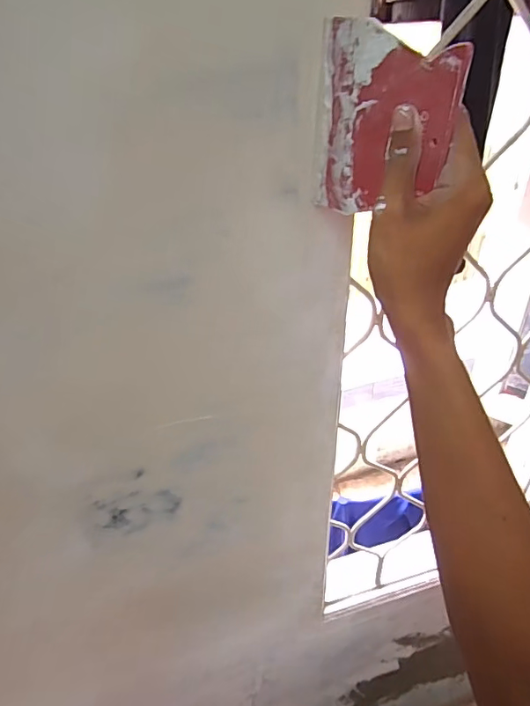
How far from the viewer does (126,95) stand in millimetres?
339

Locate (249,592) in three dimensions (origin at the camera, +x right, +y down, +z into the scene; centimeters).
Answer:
(-2.3, 35.7, 73.9)

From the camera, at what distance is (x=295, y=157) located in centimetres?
38.0

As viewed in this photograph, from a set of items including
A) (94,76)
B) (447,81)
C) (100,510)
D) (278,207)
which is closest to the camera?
(447,81)

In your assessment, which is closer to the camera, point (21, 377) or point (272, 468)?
point (21, 377)

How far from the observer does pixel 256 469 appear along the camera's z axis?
1.845 ft

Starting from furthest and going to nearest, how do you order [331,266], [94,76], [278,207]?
[331,266] → [278,207] → [94,76]

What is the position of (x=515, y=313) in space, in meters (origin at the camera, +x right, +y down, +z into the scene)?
(0.553, -0.086, 1.096)

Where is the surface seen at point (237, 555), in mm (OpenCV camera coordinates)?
(-38, 275, 673)

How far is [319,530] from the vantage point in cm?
69.2

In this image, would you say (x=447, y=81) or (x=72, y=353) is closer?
(x=447, y=81)

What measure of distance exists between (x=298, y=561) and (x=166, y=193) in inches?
21.93

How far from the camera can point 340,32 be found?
0.33 m

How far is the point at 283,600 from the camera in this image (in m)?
0.77

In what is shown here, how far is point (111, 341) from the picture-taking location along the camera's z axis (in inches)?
16.95

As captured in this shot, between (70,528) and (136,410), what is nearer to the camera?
(136,410)

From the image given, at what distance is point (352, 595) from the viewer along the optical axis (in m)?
0.90

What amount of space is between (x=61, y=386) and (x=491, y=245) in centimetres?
93.8

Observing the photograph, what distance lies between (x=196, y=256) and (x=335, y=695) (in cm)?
109.4

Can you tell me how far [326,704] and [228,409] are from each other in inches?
37.83

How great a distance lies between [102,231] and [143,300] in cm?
6.6

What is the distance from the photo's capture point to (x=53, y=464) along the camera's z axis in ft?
1.59

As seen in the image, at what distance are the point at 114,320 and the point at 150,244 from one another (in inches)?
2.93
